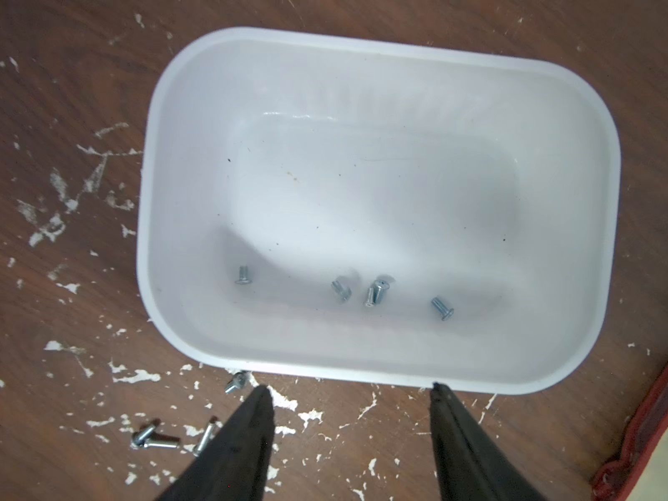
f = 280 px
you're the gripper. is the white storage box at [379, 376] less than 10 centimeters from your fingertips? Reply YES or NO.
YES
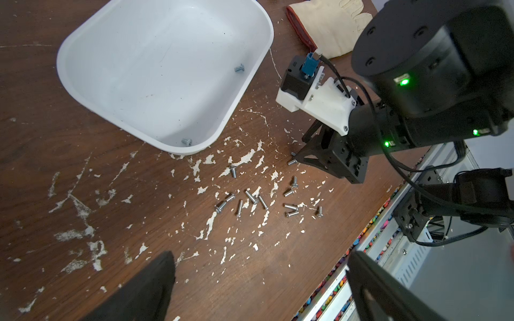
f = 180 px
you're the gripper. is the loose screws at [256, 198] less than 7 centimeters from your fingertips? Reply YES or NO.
NO
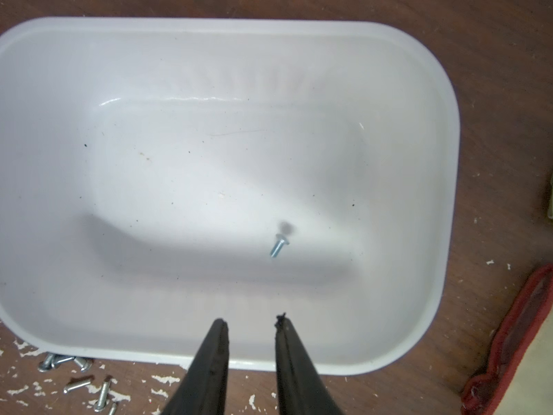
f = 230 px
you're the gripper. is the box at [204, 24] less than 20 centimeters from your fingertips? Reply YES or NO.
YES
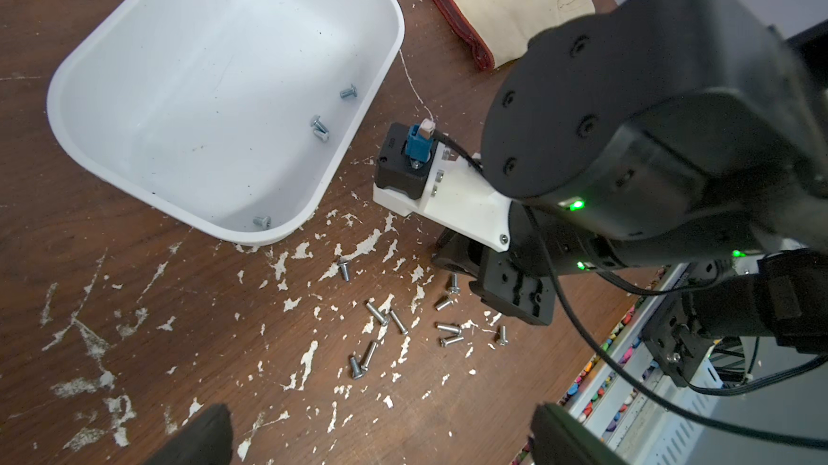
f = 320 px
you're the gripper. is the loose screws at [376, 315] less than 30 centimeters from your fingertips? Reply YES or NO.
YES
